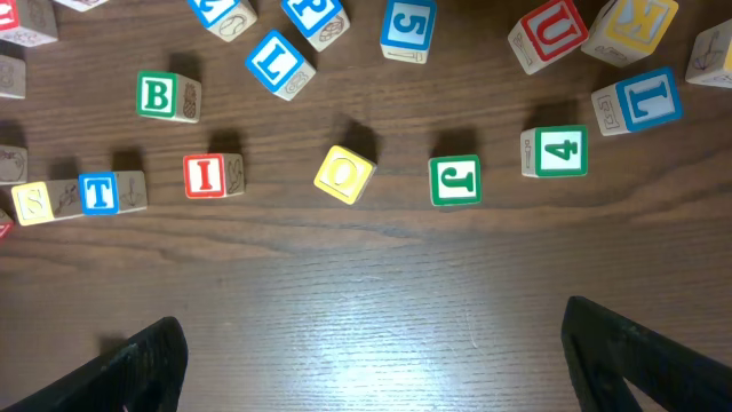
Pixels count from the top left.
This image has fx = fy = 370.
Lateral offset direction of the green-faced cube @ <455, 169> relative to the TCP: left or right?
Right.
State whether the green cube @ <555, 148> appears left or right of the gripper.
Right.
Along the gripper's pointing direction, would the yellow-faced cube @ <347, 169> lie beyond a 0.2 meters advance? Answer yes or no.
No.
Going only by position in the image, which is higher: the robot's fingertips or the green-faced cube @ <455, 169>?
The green-faced cube @ <455, 169>.
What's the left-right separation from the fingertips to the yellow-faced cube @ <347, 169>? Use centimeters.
1.1 centimeters to the left.
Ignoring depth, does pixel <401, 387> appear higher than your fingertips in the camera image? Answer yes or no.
No.
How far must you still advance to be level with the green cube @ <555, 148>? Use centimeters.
Approx. 14.4 centimeters.
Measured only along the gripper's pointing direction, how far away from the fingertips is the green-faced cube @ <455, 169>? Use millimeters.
Approx. 147 millimeters.
